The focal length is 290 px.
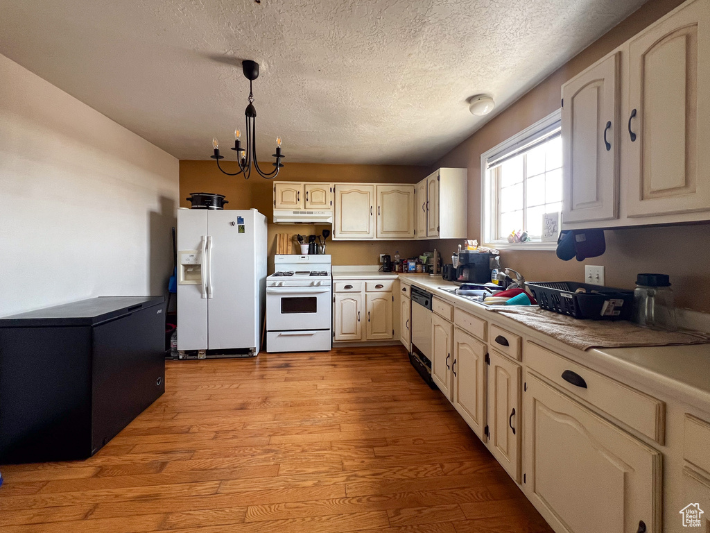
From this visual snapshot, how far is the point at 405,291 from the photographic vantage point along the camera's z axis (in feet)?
10.9

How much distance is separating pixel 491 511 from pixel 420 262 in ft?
9.67

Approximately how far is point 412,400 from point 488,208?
1850mm

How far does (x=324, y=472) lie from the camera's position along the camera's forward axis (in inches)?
62.6

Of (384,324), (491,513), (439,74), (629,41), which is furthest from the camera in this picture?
(384,324)

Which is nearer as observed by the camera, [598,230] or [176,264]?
[598,230]

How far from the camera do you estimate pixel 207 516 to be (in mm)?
1332

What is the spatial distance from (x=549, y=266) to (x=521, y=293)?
1.13ft

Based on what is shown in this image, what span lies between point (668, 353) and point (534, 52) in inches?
69.6

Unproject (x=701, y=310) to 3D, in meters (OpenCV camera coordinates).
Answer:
(1.35, 0.17, 1.15)

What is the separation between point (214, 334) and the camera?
3244 millimetres

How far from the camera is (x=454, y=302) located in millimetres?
1994

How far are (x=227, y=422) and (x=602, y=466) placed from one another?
207cm

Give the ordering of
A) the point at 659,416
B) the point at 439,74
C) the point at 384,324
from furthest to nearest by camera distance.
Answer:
the point at 384,324, the point at 439,74, the point at 659,416

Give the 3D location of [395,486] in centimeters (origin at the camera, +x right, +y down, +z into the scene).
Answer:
(21, 112, 150)

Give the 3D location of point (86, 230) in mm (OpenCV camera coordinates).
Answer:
(-2210, -294, 2422)

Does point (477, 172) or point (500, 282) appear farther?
point (477, 172)

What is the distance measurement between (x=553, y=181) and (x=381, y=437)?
2080 mm

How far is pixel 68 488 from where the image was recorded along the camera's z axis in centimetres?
148

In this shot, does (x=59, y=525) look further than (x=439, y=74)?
No

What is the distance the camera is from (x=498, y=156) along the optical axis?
8.54 feet

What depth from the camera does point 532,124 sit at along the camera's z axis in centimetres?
214

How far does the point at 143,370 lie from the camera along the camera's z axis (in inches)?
85.3
